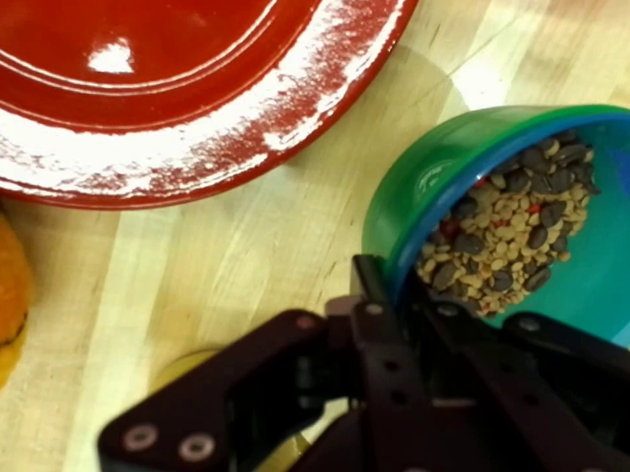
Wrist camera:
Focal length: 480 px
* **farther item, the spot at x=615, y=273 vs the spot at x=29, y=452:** spot at x=29, y=452
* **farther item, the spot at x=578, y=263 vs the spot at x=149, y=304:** spot at x=149, y=304
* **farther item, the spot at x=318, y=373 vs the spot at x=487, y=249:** spot at x=487, y=249
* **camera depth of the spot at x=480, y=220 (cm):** 20
